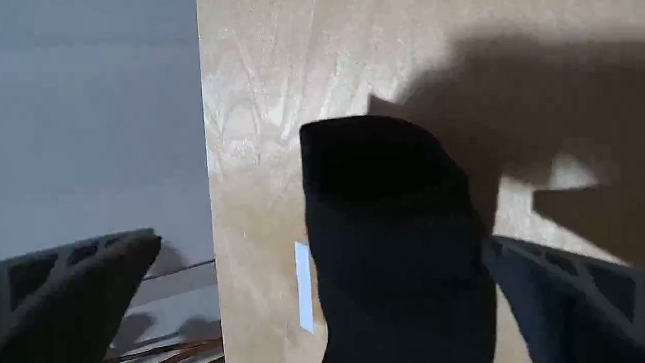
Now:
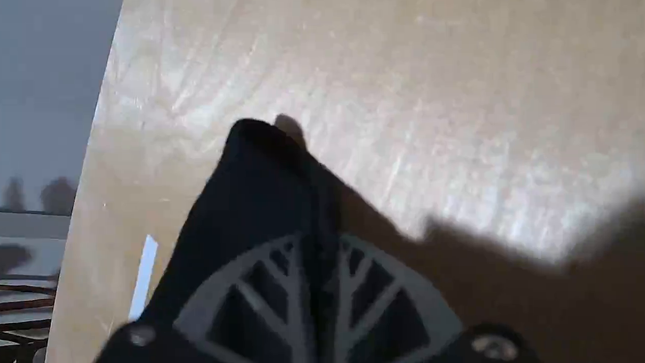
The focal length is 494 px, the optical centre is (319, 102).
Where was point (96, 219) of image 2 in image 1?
[241, 249]
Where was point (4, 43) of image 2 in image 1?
[69, 136]
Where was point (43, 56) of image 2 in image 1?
[107, 136]
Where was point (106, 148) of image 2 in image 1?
[229, 189]
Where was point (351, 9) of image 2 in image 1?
[409, 18]
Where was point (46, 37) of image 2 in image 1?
[104, 118]
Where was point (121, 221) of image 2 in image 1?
[266, 242]
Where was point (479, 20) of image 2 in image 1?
[509, 0]
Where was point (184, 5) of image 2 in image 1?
[262, 54]
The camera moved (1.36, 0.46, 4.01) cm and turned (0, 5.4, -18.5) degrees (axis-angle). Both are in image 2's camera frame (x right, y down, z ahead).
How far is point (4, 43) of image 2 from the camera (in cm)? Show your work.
Same point in image 1: (69, 136)
Lens distortion: too large to triangulate
Estimated depth ≈ 135.5 cm
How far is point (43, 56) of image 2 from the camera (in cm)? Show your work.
Same point in image 1: (107, 136)
Lens distortion: too large to triangulate
Estimated depth ≈ 143.2 cm
